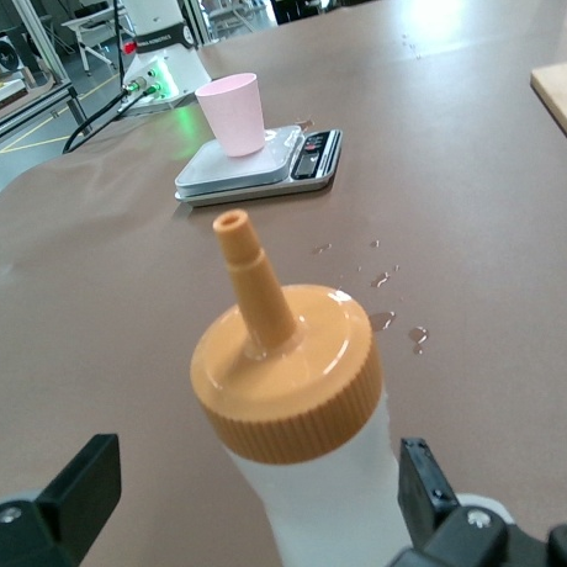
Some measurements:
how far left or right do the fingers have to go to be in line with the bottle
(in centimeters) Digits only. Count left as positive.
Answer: -0.9
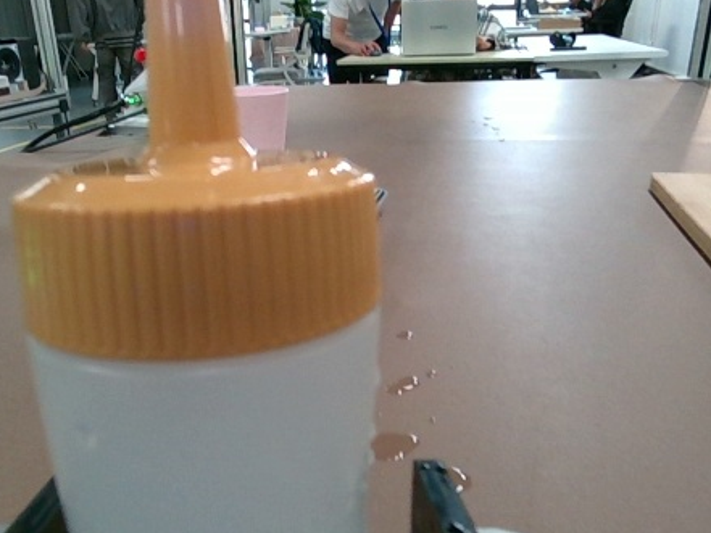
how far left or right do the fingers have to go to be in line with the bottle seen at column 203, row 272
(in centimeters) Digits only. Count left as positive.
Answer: +0.3
